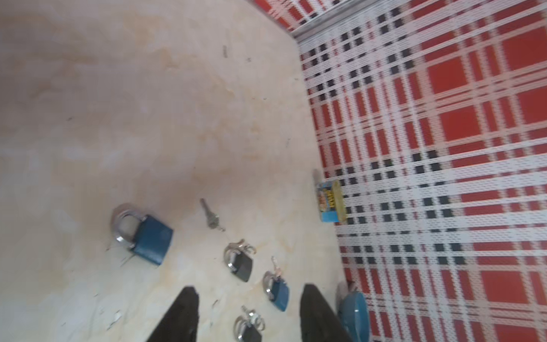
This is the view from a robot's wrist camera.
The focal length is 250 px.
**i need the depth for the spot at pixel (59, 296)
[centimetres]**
The spot at pixel (59, 296) sits about 19.1 centimetres away.

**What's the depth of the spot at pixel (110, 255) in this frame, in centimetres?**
I'd say 22.9 centimetres.

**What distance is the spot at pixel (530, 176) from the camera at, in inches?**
The depth is 24.2 inches.

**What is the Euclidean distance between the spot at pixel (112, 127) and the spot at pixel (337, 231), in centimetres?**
It comes to 72.1 centimetres.

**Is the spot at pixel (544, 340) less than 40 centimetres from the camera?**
No

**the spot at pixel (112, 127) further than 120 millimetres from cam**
Yes

